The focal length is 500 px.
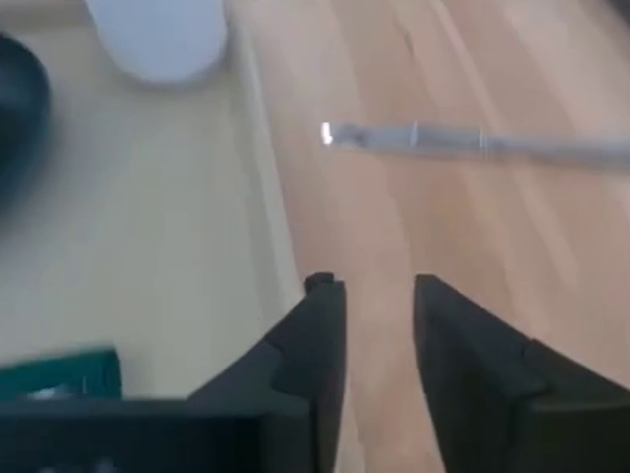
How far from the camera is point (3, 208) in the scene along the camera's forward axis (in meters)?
0.287

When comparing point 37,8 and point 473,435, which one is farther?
point 37,8

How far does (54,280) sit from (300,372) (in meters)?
0.237

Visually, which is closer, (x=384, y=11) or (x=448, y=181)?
(x=448, y=181)

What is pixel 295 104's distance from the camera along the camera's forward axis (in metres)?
0.341

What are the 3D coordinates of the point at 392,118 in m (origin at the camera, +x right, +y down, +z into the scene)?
(0.053, -0.081, 0.335)

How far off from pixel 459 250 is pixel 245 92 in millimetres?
169

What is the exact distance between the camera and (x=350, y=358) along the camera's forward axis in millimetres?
241

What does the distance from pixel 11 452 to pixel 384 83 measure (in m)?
0.351

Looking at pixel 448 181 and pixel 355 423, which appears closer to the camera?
pixel 355 423

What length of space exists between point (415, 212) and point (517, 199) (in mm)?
65

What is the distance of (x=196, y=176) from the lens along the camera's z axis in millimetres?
302

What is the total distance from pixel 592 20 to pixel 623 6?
0.035 metres

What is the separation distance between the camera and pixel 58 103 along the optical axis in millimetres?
335

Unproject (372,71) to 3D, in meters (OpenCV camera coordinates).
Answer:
(0.043, -0.122, 0.362)

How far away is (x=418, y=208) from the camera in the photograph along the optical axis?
11.54 inches

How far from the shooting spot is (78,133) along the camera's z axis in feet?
1.048

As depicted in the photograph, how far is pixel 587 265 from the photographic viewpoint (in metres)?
0.272

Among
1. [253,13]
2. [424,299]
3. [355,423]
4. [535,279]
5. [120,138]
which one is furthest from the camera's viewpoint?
[253,13]

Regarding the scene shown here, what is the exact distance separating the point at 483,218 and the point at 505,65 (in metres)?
0.151

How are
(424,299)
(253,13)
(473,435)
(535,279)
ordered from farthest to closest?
(253,13)
(535,279)
(424,299)
(473,435)

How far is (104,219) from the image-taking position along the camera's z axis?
0.284m

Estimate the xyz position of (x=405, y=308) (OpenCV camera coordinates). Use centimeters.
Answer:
(4.8, 3.7, 25.7)
